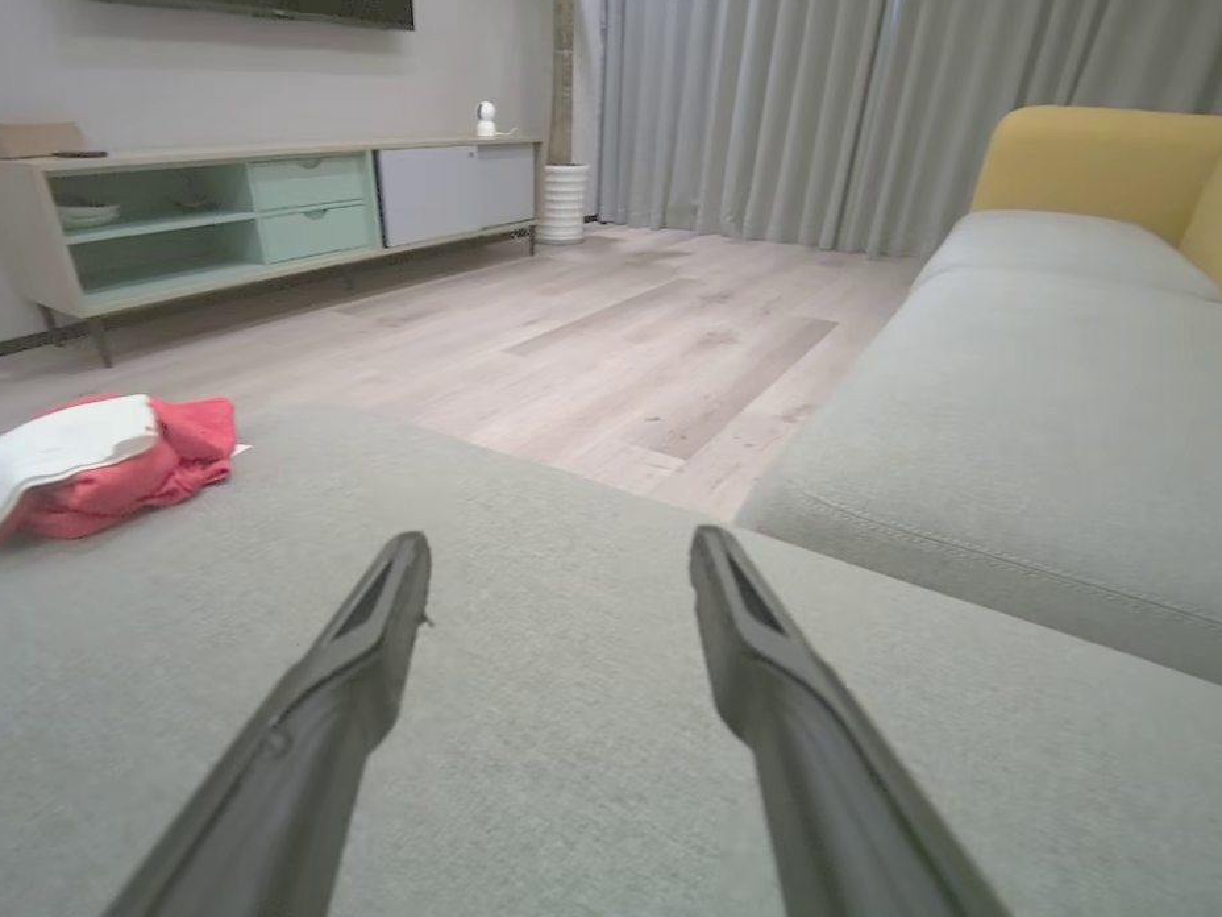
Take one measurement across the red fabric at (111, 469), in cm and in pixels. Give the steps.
Physical size ≈ 16.0 cm
Opposite edges: (18, 503), (235, 425)
Size in the image = √((235 - 18)² + (503 - 425)²) = 231 px
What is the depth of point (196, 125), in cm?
201.9
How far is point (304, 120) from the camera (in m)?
2.31
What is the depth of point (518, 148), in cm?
272.7
